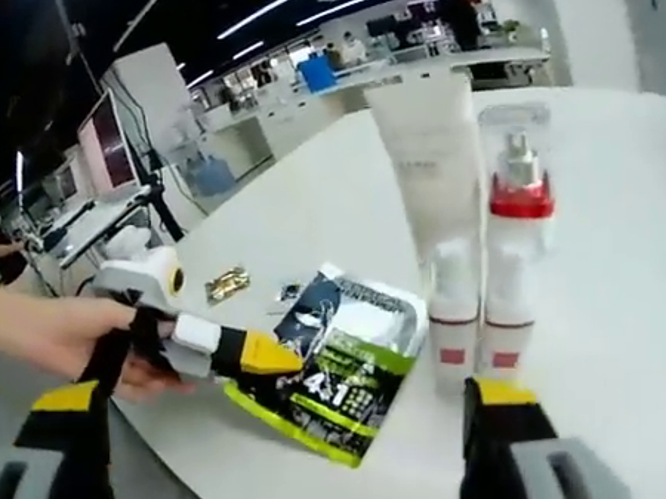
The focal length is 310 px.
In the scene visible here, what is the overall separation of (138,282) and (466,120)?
9.68 inches

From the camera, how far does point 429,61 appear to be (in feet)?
8.015

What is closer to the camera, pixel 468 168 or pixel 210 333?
pixel 468 168

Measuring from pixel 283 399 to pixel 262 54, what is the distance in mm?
5544

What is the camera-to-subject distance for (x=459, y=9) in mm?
2822

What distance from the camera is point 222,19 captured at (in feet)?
12.133

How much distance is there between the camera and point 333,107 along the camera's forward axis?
2661 millimetres

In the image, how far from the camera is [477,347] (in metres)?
0.155

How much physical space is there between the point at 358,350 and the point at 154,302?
0.165 m

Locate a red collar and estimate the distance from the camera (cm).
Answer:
[518, 211], 13.3 cm

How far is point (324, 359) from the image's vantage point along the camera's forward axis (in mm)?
242

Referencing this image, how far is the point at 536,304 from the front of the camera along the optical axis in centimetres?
12.4

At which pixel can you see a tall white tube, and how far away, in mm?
[428,169], 161 mm

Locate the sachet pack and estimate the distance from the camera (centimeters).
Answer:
(350, 353), 24.3 centimeters

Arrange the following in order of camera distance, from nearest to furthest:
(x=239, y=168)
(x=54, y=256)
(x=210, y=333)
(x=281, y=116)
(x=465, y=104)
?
(x=465, y=104) < (x=210, y=333) < (x=54, y=256) < (x=281, y=116) < (x=239, y=168)

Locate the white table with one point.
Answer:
[643,280]

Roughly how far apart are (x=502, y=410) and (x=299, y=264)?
334 mm

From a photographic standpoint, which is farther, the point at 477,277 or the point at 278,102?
the point at 278,102

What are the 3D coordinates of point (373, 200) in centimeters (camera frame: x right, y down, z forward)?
(6.3, -7.4, 47.2)

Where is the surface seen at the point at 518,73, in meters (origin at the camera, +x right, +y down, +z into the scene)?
(2.099, -1.849, 2.523)

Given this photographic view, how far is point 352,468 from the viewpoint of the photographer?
0.168m
